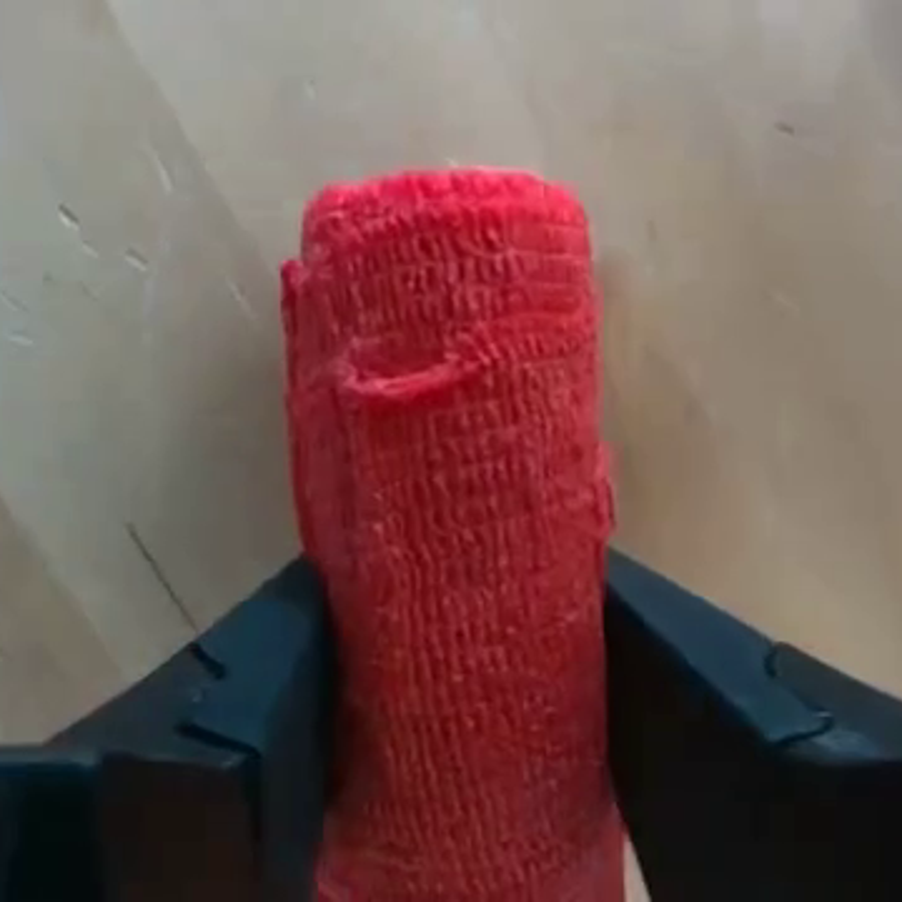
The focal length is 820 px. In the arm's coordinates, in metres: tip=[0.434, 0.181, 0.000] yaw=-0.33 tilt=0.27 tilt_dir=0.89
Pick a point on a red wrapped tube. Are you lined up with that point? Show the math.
Red wrapped tube: at (452, 477)
Spot straight below the gripper: (479, 590)
Gap right in the picture ≈ -0.008 m
Gap up in the picture ≈ 0.018 m
Picture right, in the arm's axes = (cos(yaw), sin(yaw)) = (cos(-0.33), sin(-0.33)) = (0.946, -0.324)
Picture up, in the arm's axes = (-sin(yaw), cos(yaw)) = (0.324, 0.946)
Move = gap right × picture right + gap up × picture up = -0.008 × (0.946, -0.324) + 0.018 × (0.324, 0.946) = (-0.002, 0.020) m
New position = tip + move = (0.434, 0.181) + (-0.002, 0.020) = (0.432, 0.201) m
Distance to move = √((-0.002)² + 0.020²) = 0.02010 m
Lined up (within 0.02 m)? 0.02010 ≥ 0.02, so no
